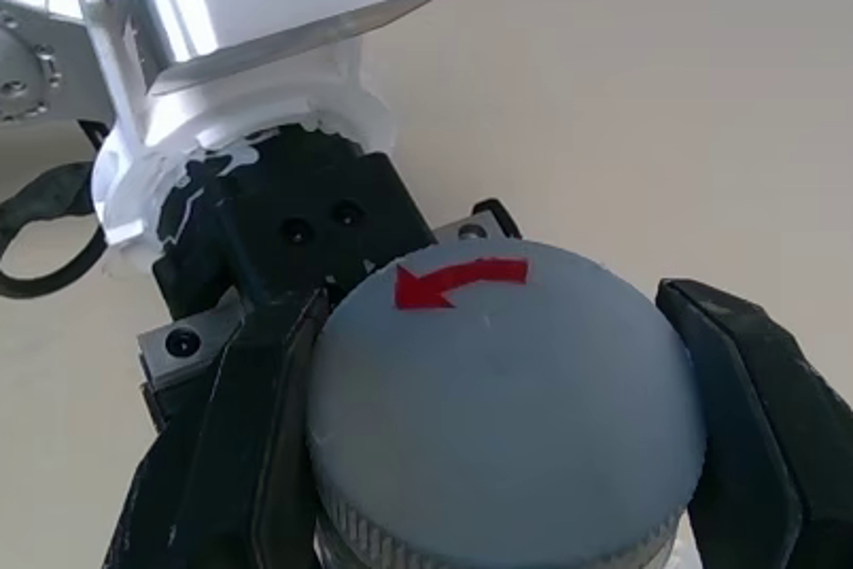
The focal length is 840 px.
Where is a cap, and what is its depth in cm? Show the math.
Position in the image: (506, 395)
Edges: (309, 381), (684, 511)
Size in pixels = sqrt((684 - 309)**2 + (511 - 381)**2) = 397 px
Real size ~ 4.5 cm
Distance = focal length * real size / size in pixels = 840 * 4.5 / 397 = 9.5 cm
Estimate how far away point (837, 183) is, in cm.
43.2
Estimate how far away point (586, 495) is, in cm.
9.0
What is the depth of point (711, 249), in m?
0.397
